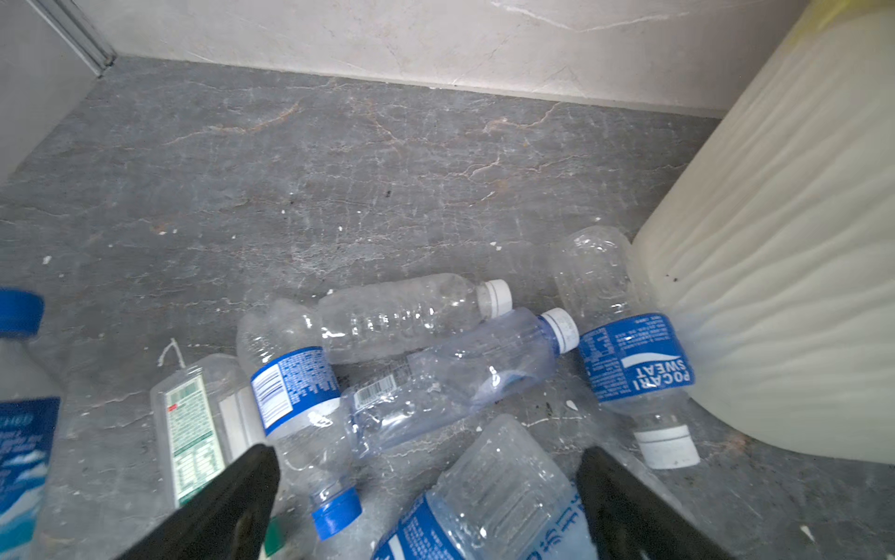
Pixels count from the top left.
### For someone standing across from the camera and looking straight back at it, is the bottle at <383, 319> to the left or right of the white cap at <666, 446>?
right

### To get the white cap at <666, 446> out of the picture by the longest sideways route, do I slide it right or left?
left

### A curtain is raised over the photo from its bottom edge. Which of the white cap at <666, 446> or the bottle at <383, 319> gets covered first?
the white cap

